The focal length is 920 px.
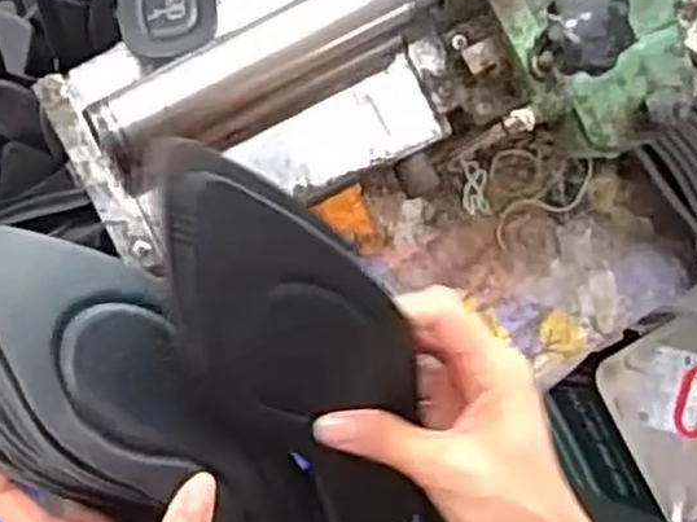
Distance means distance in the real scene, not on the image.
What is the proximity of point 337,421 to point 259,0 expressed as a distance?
0.773ft

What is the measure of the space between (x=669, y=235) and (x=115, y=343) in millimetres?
537

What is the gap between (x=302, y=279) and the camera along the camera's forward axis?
1.134 ft

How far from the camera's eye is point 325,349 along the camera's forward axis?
36.3cm

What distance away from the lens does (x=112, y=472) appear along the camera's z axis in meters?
0.348

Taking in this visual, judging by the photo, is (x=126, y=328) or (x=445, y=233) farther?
(x=445, y=233)

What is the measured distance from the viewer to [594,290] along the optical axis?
0.742 metres

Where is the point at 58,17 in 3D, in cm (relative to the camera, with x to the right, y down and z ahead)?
(-21.0, -17.5, 66.9)

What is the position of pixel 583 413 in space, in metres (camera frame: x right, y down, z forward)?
(0.299, 0.198, 1.186)

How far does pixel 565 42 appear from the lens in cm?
40.8

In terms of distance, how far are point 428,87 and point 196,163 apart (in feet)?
0.669

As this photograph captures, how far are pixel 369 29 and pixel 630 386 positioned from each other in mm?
770

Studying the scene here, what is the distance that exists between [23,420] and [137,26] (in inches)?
8.98

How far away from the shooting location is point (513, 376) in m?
0.373

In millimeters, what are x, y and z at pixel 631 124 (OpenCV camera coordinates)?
(150, -71, 509)

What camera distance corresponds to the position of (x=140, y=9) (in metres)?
0.486

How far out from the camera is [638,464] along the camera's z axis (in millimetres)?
1113

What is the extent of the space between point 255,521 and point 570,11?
0.256 m

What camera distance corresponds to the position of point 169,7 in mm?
484
